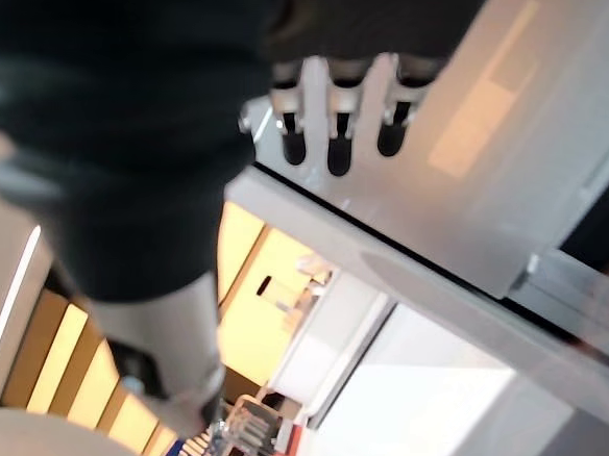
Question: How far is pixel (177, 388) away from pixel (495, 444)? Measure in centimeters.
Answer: 19.6 centimeters

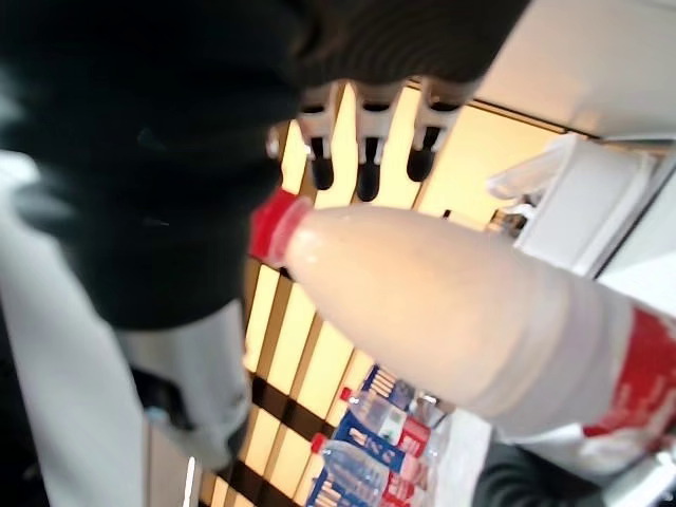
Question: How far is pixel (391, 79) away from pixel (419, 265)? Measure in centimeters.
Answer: 6.3 centimeters

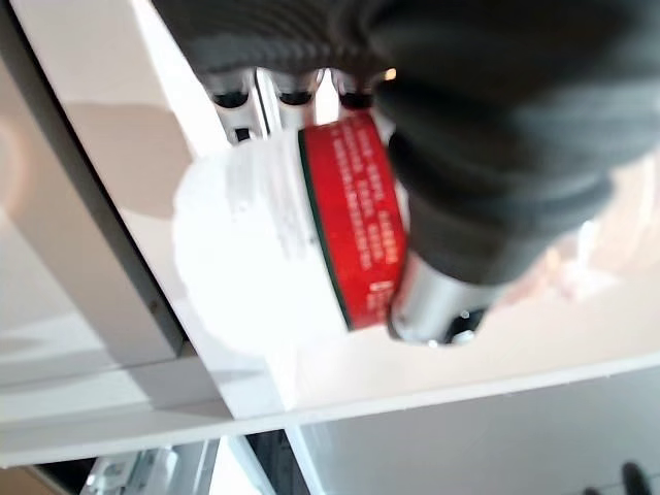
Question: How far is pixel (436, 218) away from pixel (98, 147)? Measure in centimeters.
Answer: 16.1 centimeters

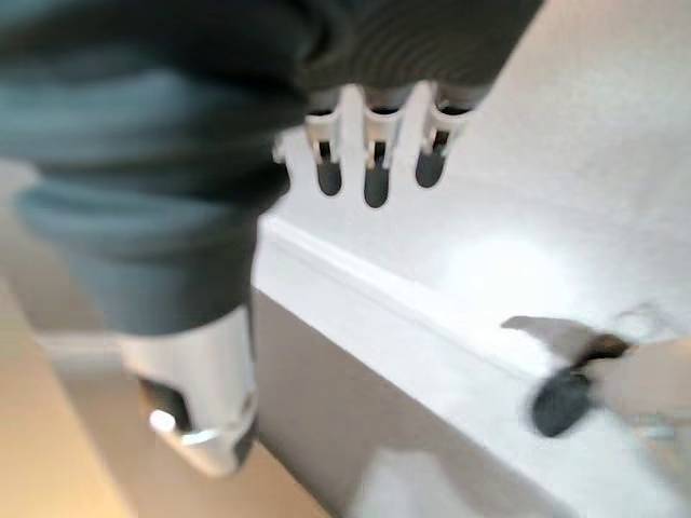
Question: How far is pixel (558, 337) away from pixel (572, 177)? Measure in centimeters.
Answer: 23.8 centimeters

